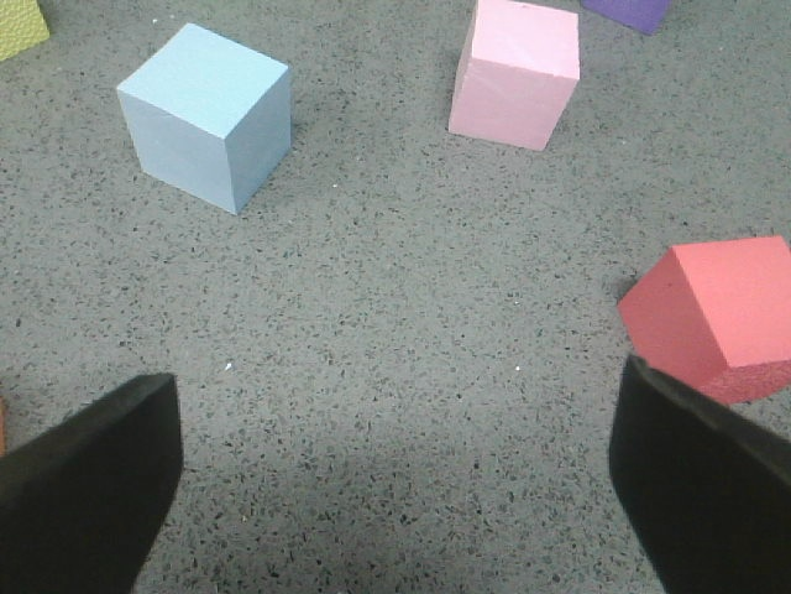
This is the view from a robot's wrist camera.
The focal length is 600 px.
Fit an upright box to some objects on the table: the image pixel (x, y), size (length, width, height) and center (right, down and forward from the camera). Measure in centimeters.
- light blue cube: [208, 115], [6.1, 6.0, 6.1], [-9.6, -9.0, 32.0] cm

